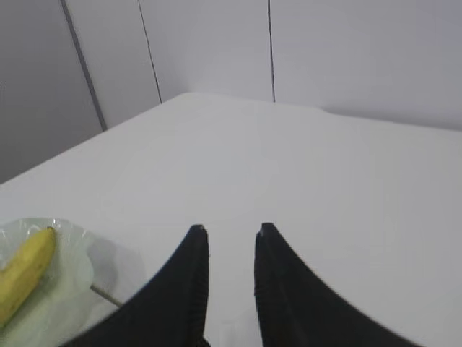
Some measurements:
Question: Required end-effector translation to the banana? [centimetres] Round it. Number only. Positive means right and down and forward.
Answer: [-23, 22, 23]

